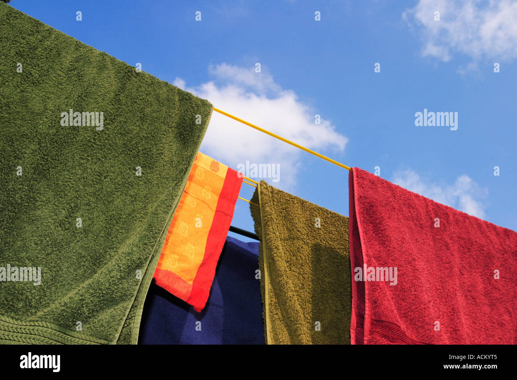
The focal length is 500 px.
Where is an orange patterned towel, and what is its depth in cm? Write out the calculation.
Location: (198, 231)
Opposite edges: (180, 297), (217, 163)
Size in the image = √((217 − 180)² + (297 − 163)²) = 139 px
True size ≈ 43.9 cm
Depth = focal length × true size / size in the image = 500 × 43.9 / 139 = 157.9 cm
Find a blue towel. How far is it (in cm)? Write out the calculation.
Location: (218, 311)
Opposite edges: (140, 343), (259, 280)
Size in the image = √((259 − 140)² + (343 − 280)²) = 135 px
True size ≈ 43.4 cm
Depth = focal length × true size / size in the image = 500 × 43.4 / 135 = 160.7 cm
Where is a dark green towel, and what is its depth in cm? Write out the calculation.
Location: (302, 269)
Opposite edges: (284, 192), (318, 342)
Size in the image = √((318 − 284)² + (342 − 192)²) = 154 px
True size ≈ 48.9 cm
Depth = focal length × true size / size in the image = 500 × 48.9 / 154 = 158.8 cm
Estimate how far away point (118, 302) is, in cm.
125.3
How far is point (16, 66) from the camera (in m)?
1.306
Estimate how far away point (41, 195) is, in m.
1.251
